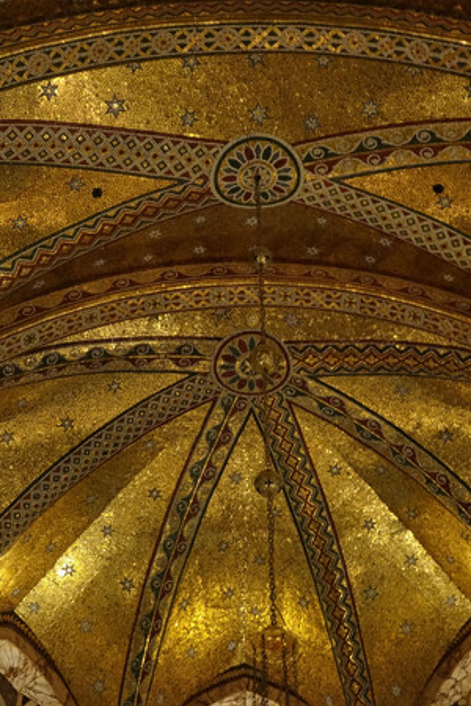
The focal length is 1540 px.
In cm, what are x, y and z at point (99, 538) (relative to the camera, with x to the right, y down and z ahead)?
(-128, 175, 1442)

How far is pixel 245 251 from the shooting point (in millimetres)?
12209

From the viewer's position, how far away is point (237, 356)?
13417 millimetres

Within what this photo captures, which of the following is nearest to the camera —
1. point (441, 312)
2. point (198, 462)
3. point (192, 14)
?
point (192, 14)

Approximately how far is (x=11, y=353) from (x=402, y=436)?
3.77 metres

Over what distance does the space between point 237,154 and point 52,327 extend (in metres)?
2.10

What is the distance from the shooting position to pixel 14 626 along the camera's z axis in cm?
1425

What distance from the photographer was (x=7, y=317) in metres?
11.8

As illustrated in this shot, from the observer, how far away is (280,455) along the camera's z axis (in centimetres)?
1426

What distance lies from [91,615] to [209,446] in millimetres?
1988

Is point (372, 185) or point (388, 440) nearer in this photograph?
point (372, 185)

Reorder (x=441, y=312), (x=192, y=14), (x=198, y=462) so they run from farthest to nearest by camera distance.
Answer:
(x=198, y=462)
(x=441, y=312)
(x=192, y=14)

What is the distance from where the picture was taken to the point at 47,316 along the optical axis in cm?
1193

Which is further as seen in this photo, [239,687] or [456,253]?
[239,687]

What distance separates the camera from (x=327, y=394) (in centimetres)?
1369

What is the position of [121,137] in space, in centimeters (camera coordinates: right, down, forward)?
(-80, -152, 1094)

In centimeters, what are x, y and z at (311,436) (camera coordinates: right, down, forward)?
(71, 78, 1431)

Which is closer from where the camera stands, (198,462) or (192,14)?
(192,14)

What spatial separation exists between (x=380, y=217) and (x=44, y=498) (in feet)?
14.1

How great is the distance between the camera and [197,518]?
571 inches

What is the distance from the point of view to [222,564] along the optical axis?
48.8 feet

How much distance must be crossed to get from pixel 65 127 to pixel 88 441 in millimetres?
3874

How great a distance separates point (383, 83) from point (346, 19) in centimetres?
71
